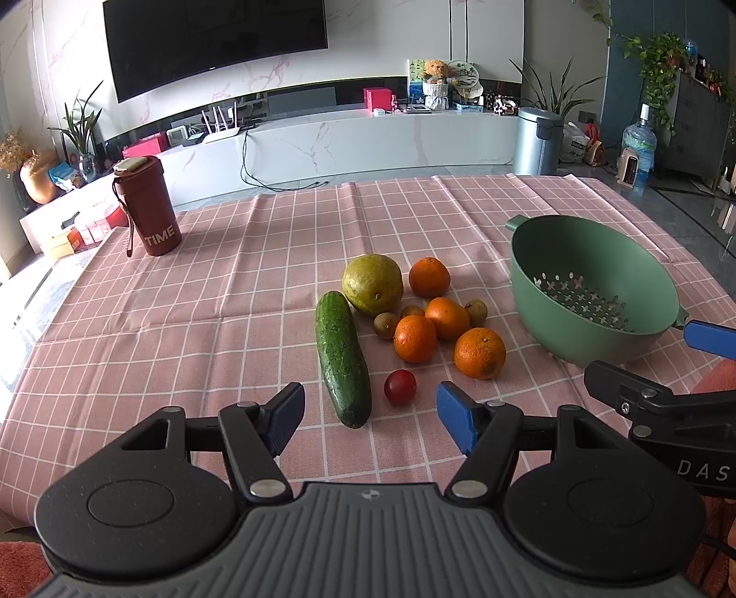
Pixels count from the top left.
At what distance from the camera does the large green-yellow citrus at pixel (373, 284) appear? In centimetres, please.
32.1 cm
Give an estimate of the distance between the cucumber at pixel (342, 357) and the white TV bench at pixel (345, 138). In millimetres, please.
1586 mm
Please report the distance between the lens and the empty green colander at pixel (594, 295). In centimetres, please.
36.4 cm
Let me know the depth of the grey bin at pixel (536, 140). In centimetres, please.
138.8 cm
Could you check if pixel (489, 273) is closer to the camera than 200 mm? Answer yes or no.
no
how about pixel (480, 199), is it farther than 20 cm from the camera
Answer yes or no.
yes
